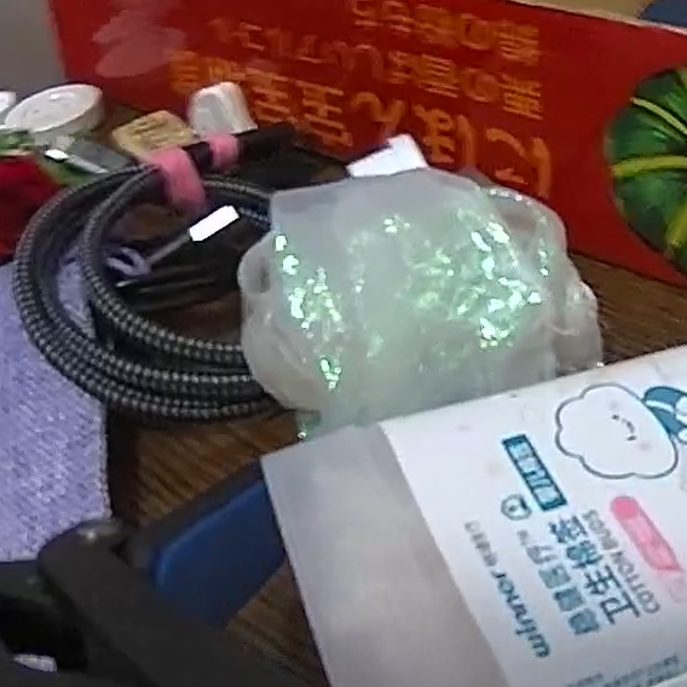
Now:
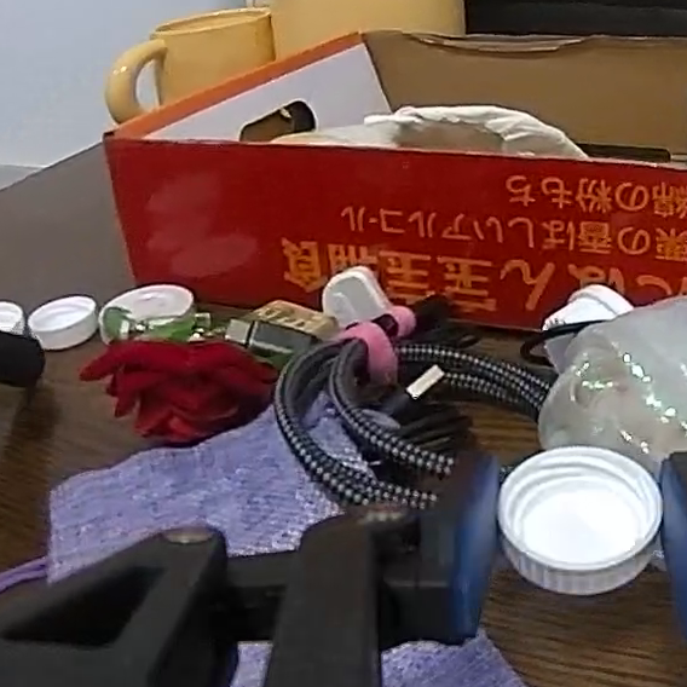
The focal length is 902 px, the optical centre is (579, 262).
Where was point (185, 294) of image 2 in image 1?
[94, 95]
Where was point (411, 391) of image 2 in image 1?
[194, 233]
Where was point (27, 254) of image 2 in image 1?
[5, 43]
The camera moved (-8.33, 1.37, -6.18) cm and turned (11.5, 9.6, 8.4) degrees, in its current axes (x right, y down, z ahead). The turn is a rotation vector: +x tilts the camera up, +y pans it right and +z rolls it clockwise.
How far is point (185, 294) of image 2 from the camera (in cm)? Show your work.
In image 1: (94, 95)
Lens distortion: too large to triangulate
Depth ≈ 33.6 cm
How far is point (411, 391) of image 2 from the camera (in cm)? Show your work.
In image 1: (194, 233)
Lens distortion: too large to triangulate
Depth ≈ 25.7 cm
